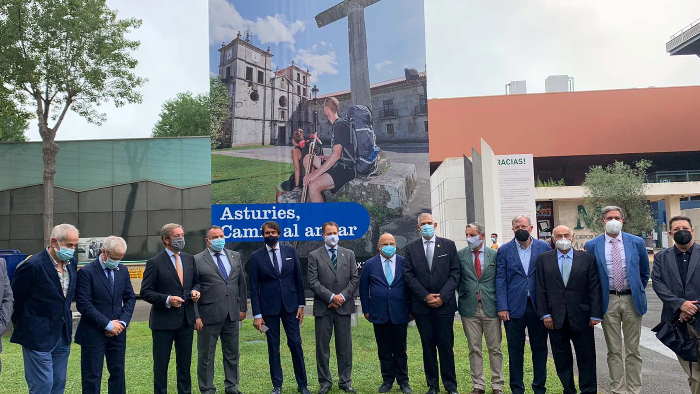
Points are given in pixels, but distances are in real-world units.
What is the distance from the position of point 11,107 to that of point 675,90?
141ft

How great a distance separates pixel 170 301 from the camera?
5.43 m

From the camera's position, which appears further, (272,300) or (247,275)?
(247,275)

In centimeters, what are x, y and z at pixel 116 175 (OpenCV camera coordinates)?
(-889, -80, 2202)

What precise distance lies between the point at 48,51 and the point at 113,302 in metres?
12.7

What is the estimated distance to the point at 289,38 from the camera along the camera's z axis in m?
9.60

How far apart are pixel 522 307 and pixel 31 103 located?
15711mm

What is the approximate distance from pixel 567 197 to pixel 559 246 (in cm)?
3636

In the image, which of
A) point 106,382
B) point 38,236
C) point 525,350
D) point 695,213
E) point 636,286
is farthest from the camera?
point 695,213

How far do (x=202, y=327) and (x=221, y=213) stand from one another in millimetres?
3420

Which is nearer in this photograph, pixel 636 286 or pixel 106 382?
pixel 636 286

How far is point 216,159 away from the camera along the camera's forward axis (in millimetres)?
9656

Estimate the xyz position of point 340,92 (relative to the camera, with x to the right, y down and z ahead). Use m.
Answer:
(-0.15, -1.75, 9.70)

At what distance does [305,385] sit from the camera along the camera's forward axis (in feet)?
20.0

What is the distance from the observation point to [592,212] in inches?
1544

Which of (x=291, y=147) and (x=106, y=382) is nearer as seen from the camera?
(x=106, y=382)

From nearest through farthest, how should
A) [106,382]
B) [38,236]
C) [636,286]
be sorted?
[636,286], [106,382], [38,236]

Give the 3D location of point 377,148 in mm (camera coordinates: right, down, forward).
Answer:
(448, -798, 9547)

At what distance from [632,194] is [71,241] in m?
37.8

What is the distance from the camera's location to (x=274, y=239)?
249 inches

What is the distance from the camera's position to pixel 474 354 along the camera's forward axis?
5988 millimetres

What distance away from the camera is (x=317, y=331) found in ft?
20.8

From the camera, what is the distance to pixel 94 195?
21922 millimetres
